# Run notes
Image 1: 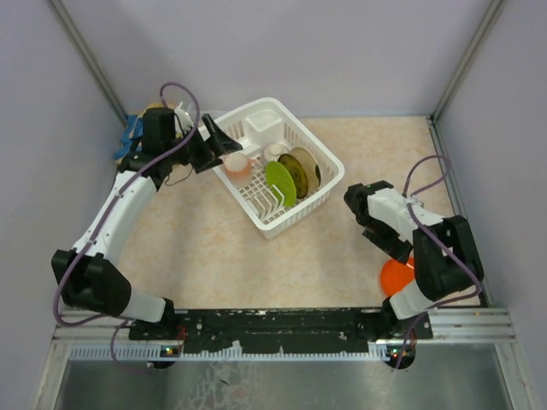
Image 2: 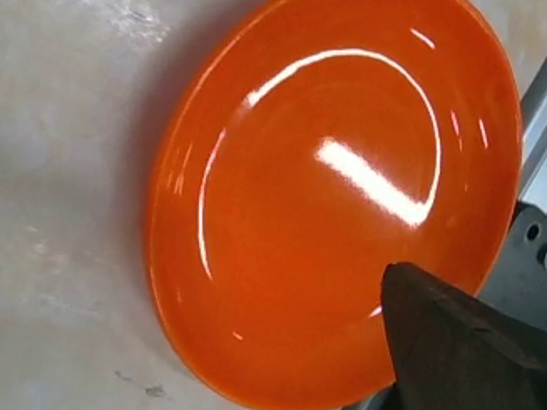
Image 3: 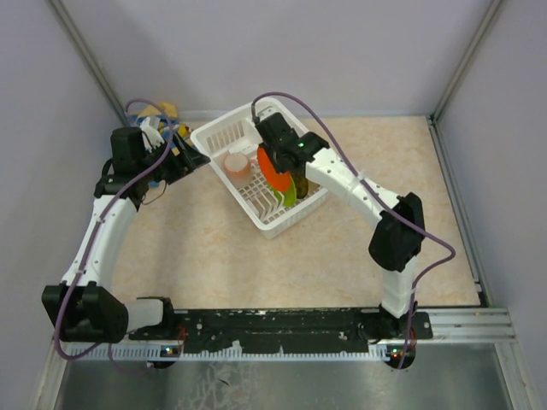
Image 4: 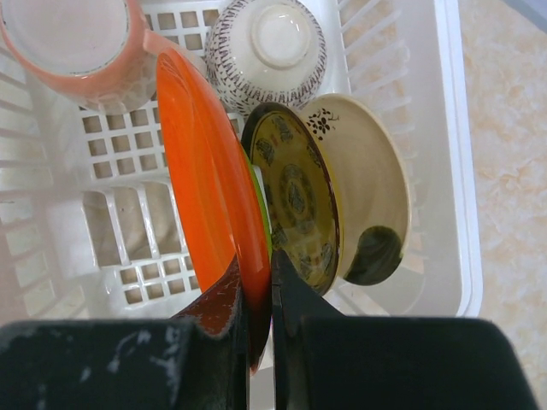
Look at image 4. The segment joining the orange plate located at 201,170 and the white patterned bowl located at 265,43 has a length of 5.5 inches.
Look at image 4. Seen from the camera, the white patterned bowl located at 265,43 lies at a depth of 10.2 inches.
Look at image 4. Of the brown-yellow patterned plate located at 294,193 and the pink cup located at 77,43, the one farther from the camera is the brown-yellow patterned plate.
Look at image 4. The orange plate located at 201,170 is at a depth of 7.1 inches.
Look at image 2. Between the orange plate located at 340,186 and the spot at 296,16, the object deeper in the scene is the orange plate located at 340,186.
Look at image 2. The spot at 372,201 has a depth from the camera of 9.4 inches.
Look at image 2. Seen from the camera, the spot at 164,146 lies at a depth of 7.1 inches.
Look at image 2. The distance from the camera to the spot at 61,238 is 7.3 inches.
